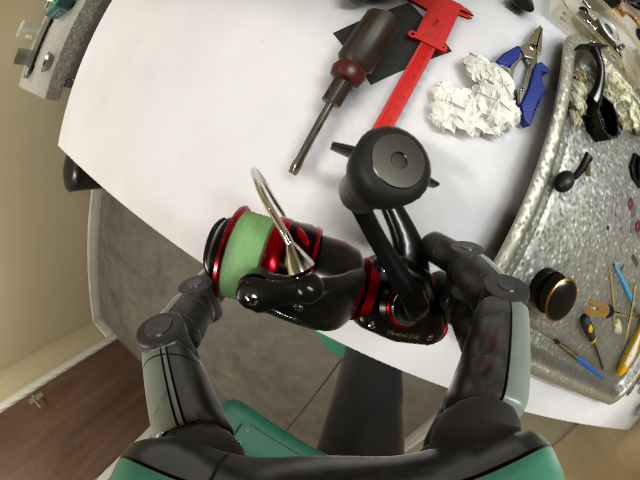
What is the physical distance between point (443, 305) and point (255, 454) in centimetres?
18.9

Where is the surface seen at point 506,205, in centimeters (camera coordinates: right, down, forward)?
(13.8, -2.6, 14.7)

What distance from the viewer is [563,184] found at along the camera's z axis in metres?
0.117

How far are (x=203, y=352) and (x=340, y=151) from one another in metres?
1.534

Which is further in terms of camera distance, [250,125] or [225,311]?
[225,311]

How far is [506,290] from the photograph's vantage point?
0.062m

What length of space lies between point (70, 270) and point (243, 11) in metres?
2.111

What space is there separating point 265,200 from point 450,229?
138mm

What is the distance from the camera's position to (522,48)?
0.353 ft

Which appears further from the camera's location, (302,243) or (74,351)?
(74,351)

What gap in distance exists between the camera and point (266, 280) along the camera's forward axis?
0.253 ft

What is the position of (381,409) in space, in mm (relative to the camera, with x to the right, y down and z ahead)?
(115, 317, 381)

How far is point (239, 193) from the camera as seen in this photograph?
0.193 meters

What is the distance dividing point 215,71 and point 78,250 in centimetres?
199.8

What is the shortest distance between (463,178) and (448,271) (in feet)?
0.293

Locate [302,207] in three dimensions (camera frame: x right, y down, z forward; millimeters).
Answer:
(-13, -24, 184)

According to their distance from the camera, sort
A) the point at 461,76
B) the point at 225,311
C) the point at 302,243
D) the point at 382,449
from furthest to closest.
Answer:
the point at 225,311 → the point at 382,449 → the point at 461,76 → the point at 302,243

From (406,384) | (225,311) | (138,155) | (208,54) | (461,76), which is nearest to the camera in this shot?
(461,76)

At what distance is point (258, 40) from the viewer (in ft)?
0.535

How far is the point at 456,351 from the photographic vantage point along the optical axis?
17.7 centimetres

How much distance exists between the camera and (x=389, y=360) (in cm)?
19.2

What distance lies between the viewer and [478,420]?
29 mm

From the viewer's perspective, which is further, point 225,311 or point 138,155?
point 225,311
